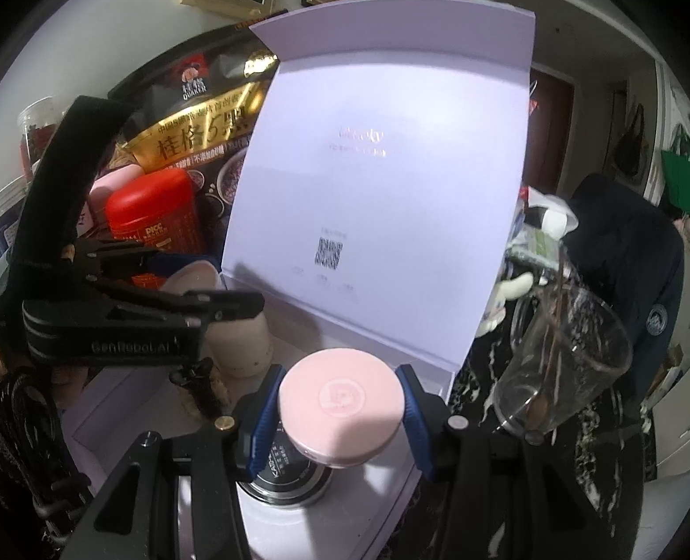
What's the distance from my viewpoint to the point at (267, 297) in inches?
8.7 inches
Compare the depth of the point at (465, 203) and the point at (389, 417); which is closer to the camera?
the point at (389, 417)
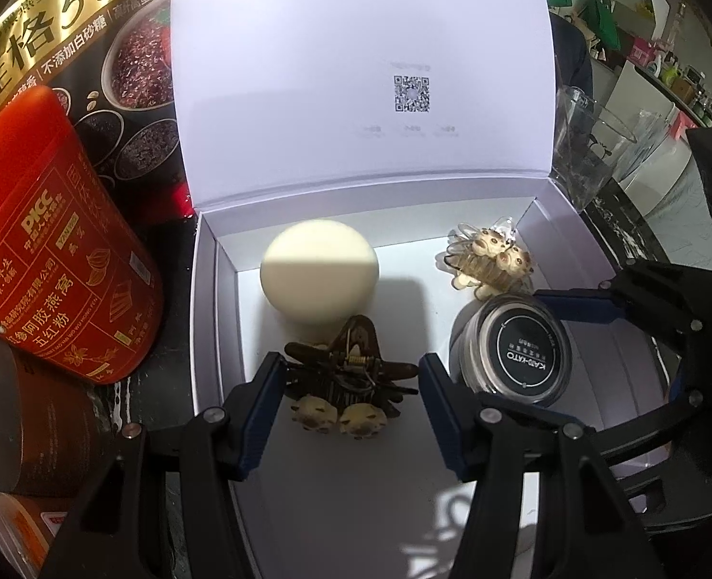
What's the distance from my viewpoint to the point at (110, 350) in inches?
4.3 inches
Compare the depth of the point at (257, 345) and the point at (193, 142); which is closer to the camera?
the point at (193, 142)
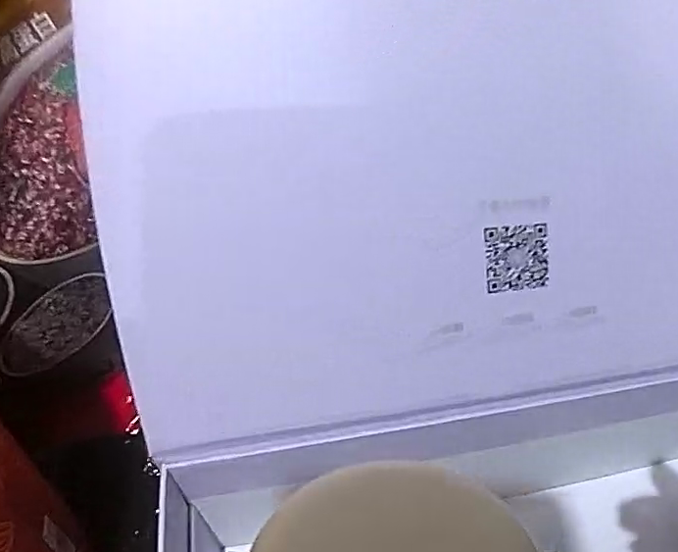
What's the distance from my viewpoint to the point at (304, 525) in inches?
3.6 inches
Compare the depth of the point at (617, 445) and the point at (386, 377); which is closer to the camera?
the point at (386, 377)
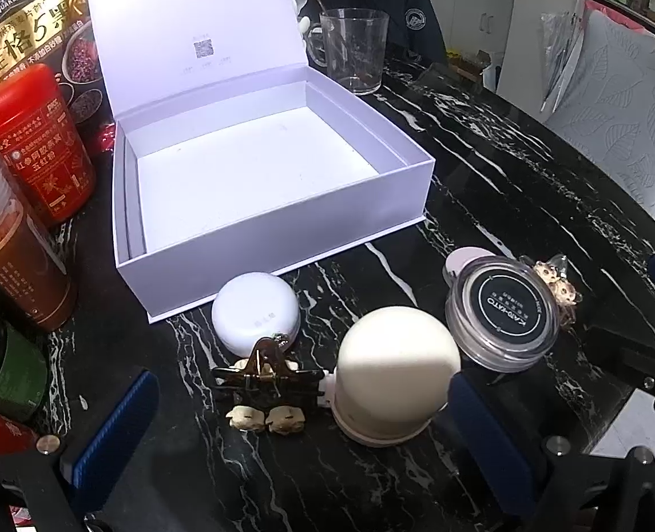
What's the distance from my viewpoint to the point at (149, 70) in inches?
11.4 inches
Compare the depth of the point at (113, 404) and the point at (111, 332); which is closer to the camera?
the point at (113, 404)
